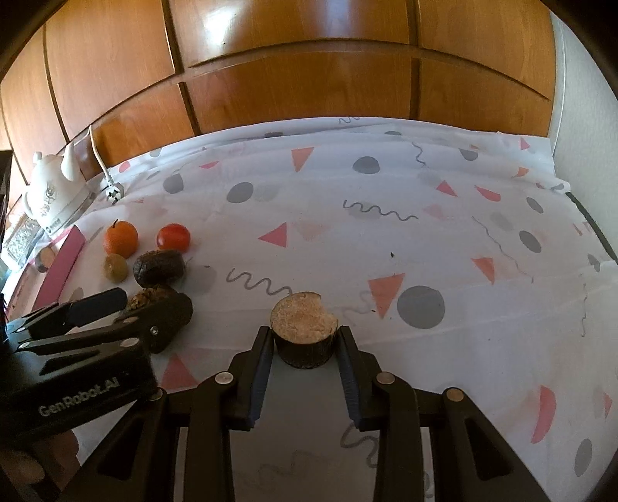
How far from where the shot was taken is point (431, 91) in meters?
0.268

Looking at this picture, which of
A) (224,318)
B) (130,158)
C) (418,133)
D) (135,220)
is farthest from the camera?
(130,158)

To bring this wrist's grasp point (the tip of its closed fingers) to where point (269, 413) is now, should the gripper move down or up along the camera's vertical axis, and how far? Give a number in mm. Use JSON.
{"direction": "down", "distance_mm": 32}

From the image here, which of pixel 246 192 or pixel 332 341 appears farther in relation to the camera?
pixel 246 192

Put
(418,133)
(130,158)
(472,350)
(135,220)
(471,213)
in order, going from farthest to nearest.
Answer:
(130,158) → (418,133) → (135,220) → (471,213) → (472,350)

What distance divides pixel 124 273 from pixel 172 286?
0.194 feet

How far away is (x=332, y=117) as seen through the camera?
0.314 meters

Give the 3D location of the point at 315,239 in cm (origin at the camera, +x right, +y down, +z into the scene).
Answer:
(0.9, -2.2, 17.6)

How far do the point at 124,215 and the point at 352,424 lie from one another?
315mm

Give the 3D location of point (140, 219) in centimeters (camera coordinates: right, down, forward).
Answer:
(-18.7, -5.7, 22.3)

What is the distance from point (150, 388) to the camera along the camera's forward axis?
63mm

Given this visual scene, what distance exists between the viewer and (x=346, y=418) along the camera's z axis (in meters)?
0.094

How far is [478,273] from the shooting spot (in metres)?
0.137

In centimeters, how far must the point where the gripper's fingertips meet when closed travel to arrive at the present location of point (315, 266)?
4.9

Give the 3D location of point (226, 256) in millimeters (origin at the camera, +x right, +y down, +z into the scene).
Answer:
(-58, -10, 174)

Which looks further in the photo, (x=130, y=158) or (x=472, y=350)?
(x=130, y=158)

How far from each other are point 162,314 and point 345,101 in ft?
1.240

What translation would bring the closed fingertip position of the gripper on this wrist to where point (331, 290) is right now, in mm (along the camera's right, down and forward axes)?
(16, -24, 15)

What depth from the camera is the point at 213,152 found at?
31.5 cm

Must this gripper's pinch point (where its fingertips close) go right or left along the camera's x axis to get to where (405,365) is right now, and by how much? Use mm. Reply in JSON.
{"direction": "right", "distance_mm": 51}

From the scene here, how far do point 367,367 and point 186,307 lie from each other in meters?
0.108

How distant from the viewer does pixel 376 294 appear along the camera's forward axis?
0.454ft

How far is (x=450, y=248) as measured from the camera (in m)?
0.155

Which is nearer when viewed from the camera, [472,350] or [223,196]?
[472,350]

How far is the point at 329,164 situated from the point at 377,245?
118 millimetres

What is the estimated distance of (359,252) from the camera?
163mm

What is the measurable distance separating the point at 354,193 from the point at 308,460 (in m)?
0.207
